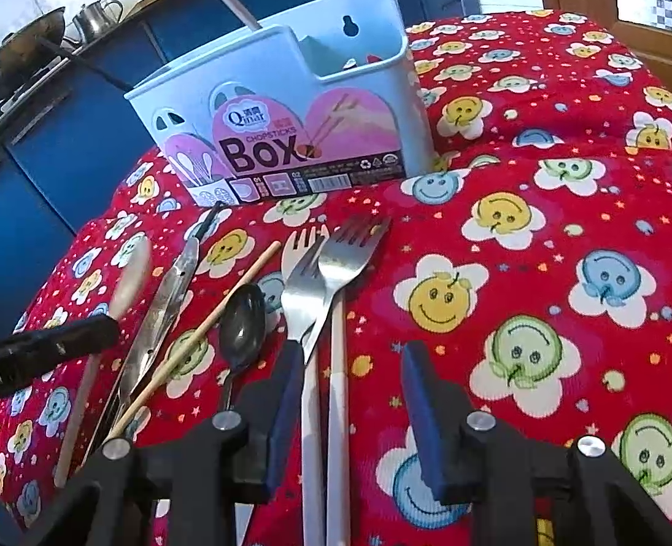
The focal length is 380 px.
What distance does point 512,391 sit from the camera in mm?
114

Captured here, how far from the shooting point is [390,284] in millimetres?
165

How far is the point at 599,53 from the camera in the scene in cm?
23.3

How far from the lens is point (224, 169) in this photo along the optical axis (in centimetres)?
24.0

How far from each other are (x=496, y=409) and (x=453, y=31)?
411 mm

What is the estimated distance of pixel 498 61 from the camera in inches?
10.64

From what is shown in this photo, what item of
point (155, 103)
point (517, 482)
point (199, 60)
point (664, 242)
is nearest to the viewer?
point (517, 482)

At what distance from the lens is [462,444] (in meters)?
0.074

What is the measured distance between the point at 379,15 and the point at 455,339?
7.45 inches

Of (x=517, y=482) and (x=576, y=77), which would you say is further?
(x=576, y=77)

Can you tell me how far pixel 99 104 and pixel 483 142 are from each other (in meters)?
0.730

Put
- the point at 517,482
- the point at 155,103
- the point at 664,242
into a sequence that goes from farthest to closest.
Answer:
1. the point at 155,103
2. the point at 664,242
3. the point at 517,482

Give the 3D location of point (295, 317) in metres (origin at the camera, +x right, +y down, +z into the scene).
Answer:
(-0.018, 0.020, 0.165)

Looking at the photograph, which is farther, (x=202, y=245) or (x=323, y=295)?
(x=202, y=245)

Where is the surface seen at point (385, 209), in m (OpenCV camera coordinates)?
(0.027, -0.034, 0.198)

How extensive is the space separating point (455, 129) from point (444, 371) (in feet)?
0.580

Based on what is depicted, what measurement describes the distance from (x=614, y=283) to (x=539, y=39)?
30.4 cm

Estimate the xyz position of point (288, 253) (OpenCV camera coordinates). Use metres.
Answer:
(-0.024, -0.010, 0.193)

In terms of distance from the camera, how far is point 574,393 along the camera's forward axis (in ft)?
0.338

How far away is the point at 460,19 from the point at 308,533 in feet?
1.692

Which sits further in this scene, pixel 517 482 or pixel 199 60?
pixel 199 60

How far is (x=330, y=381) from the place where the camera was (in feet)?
0.482

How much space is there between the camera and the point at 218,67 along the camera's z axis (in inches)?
7.07
